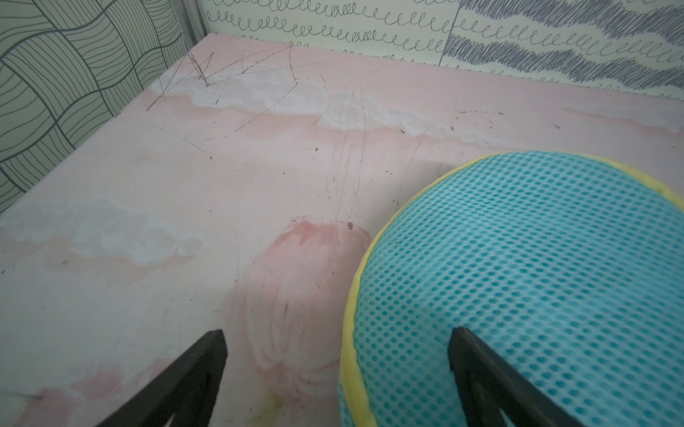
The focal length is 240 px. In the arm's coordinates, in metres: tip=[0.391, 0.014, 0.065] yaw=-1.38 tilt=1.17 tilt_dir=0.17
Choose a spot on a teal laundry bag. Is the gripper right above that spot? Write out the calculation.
Teal laundry bag: at (536, 258)
Where the gripper would land: (334, 366)
Error right in the image ~ 0.093 m
Error up in the image ~ 0.031 m
Image right, in the arm's axes = (cos(yaw), sin(yaw)) = (cos(-1.38), sin(-1.38)) = (0.190, -0.982)
Image up, in the arm's axes = (-sin(yaw), cos(yaw)) = (0.982, 0.190)
Move = error right * image right + error up * image up = 0.093 * (0.190, -0.982) + 0.031 * (0.982, 0.190) = (0.048, -0.085) m
Target = tip + move = (0.391, 0.014) + (0.048, -0.085) = (0.439, -0.071) m
Length of the move = sqrt(0.048**2 + (-0.085)**2) = 0.098 m
Lined up (within 0.02 m)? 0.098 >= 0.02, so no
